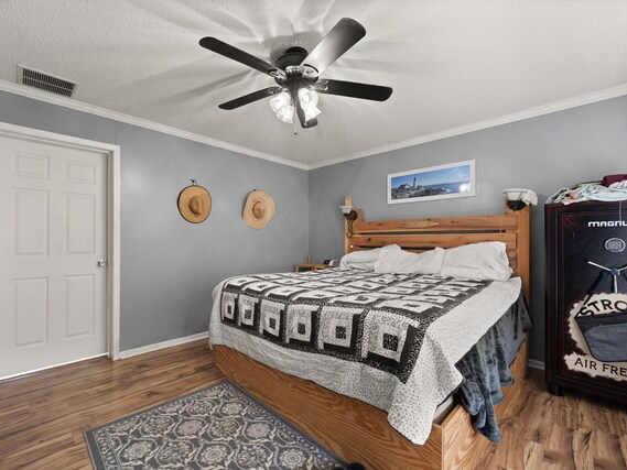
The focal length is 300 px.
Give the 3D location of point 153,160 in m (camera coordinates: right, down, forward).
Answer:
(-1.77, -0.83, 3.23)

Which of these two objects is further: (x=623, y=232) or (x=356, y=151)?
(x=356, y=151)

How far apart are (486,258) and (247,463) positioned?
2517 millimetres

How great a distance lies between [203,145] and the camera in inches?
144

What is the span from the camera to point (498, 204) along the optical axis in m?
3.25

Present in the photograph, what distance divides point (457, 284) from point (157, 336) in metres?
3.07

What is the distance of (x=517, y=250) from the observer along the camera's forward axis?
296 cm

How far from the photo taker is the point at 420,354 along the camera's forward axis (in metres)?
1.32

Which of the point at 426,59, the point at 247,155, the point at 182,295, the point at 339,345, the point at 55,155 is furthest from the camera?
the point at 247,155

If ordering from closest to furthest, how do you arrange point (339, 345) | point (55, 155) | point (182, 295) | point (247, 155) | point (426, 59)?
point (339, 345)
point (426, 59)
point (55, 155)
point (182, 295)
point (247, 155)

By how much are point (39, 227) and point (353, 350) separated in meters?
2.96

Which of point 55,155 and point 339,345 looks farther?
point 55,155

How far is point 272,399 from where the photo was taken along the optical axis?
6.74 feet

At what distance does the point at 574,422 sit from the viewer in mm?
2051

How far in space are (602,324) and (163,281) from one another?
12.7 feet

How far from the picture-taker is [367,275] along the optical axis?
3.05m

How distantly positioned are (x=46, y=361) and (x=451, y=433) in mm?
3345

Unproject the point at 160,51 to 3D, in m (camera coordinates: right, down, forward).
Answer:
(-1.04, -1.24, 1.98)

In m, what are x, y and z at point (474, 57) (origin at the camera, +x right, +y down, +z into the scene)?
(1.11, -1.23, 2.14)

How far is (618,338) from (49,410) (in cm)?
399

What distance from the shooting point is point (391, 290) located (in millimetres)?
2219

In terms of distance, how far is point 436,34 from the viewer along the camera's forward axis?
1894 millimetres

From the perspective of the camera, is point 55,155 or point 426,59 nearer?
point 426,59
